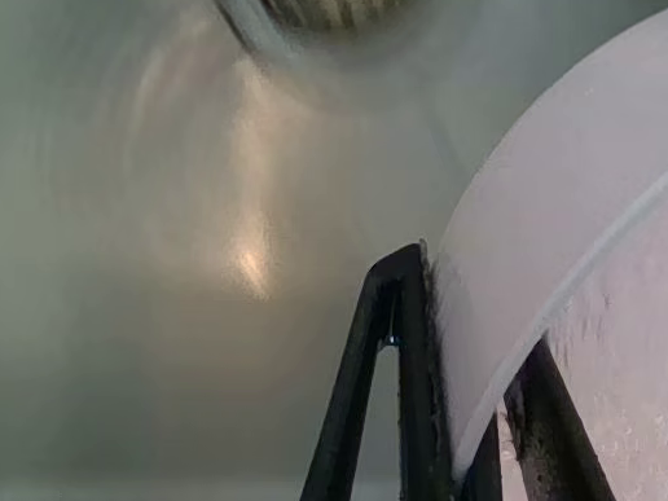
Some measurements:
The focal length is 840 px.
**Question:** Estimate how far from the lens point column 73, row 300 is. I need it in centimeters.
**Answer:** About 36.4 centimeters

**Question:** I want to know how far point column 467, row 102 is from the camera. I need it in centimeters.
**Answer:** About 38.1 centimeters

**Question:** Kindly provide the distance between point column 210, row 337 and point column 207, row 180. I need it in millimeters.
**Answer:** About 72 millimeters

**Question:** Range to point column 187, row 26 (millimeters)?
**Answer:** About 344 millimeters

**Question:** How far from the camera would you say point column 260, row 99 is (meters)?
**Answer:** About 0.360 meters

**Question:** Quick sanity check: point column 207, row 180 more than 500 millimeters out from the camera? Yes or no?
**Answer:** No

